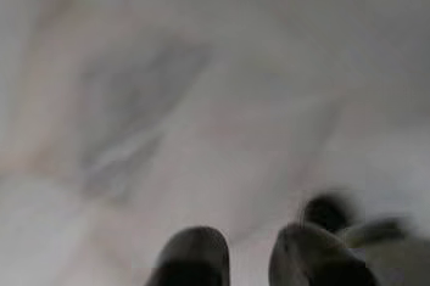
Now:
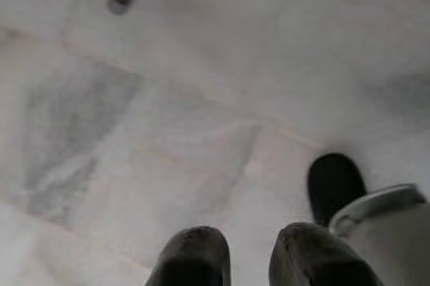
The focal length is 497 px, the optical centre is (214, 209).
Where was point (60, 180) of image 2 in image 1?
[120, 159]
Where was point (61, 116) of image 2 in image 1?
[121, 90]
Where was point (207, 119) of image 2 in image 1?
[284, 93]
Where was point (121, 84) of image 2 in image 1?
[188, 56]
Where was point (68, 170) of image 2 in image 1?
[129, 149]
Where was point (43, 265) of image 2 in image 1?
[100, 250]
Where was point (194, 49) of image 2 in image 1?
[269, 17]
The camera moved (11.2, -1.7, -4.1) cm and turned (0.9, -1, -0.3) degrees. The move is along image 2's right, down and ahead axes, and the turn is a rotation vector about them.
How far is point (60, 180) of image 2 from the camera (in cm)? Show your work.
In image 1: (120, 159)
Lens distortion: small
With the camera's turn undone = (120, 159) rotated by (-0.9, 1, 0.3) degrees = (129, 167)
Shift in x = 129 - 60 = 69 px
Pixels from centre = 129 - 214 = -85 px
Depth = (focal length · move right - pixels from centre · move ahead) / shift = (497 · 11.2 - (-85) · (-4.1)) / 69 = (5566.4 - 348.5) / 69 = 5217.9 / 69 = 75.6 cm
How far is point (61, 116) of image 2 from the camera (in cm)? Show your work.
In image 1: (121, 90)
Lens distortion: small
With the camera's turn undone = (121, 90) rotated by (-0.9, 1, 0.3) degrees = (131, 98)
Shift in x = 131 - 61 = 70 px
Pixels from centre = 131 - 214 = -83 px
Depth = (focal length · move right - pixels from centre · move ahead) / shift = (497 · 11.2 - (-83) · (-4.1)) / 70 = (5566.4 - 340.3) / 70 = 5226.1 / 70 = 74.7 cm
